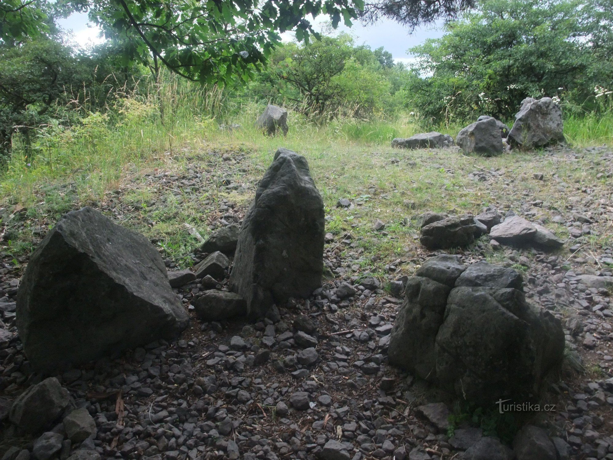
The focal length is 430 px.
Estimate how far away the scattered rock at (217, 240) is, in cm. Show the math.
Edges: (200, 246), (236, 246)
Physical span ≈ 30.1 cm
Apparent span = 236 - 200 = 36 px
Depth = focal length * physical span / apparent span = 430 * 30.1 / 36 = 359.5 cm
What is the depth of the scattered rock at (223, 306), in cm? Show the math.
Edges: (194, 305), (246, 305)
Physical span ≈ 33.9 cm
Apparent span = 246 - 194 = 52 px
Depth = focal length * physical span / apparent span = 430 * 33.9 / 52 = 280.3 cm
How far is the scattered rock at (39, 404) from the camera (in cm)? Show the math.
Edges: (60, 384), (18, 426)
Physical span ≈ 27.8 cm
Apparent span = sqrt((60 - 18)^2 + (426 - 384)^2) = 59 px
Depth = focal length * physical span / apparent span = 430 * 27.8 / 59 = 202.6 cm
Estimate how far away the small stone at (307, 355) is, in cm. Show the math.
Edges: (298, 362), (316, 351)
Physical span ≈ 12.0 cm
Apparent span = sqrt((316 - 298)^2 + (362 - 351)^2) = 21 px
Depth = focal length * physical span / apparent span = 430 * 12.0 / 21 = 245.7 cm
